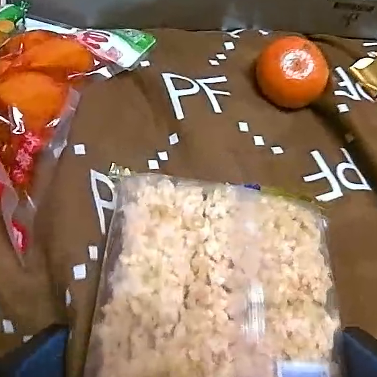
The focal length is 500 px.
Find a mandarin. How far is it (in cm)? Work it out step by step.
Pixel: (293, 71)
Opposite edges: (259, 54), (324, 91)
Span in the image = √((324 − 259)² + (91 − 54)²) = 75 px
True span ≈ 3.5 cm
Depth = focal length × true span ÷ span in the image = 500 × 3.5 ÷ 75 = 23.3 cm
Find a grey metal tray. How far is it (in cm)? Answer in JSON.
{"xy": [268, 6], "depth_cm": 24.7}
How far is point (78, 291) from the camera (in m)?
0.147
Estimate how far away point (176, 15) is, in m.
0.246
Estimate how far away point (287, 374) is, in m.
0.129
